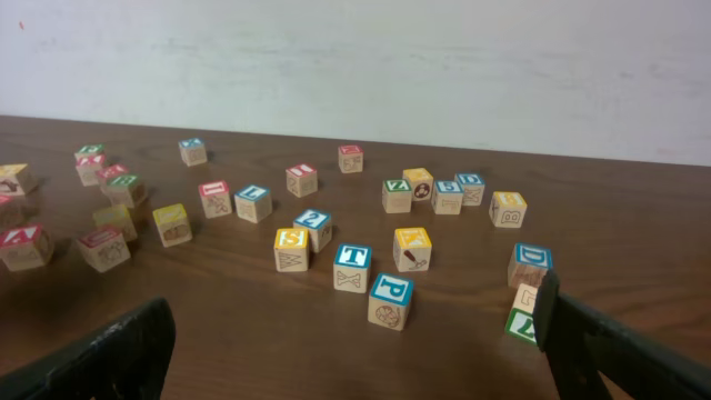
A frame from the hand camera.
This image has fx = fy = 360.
3D distance between the surface at column 606, row 22 and the surface at column 531, row 20 (centimetres): 10
nearest pick (the surface at column 531, row 20, the surface at column 580, row 283): surface at column 580, row 283
distant one of the surface at column 632, row 325, the surface at column 606, row 22: surface at column 606, row 22
far object the surface at column 184, row 307 vs the surface at column 604, row 72: surface at column 604, row 72
the surface at column 580, row 283–the surface at column 632, row 325 distance (centimetres): 5
the surface at column 560, row 331 camera depth (centimetres): 9
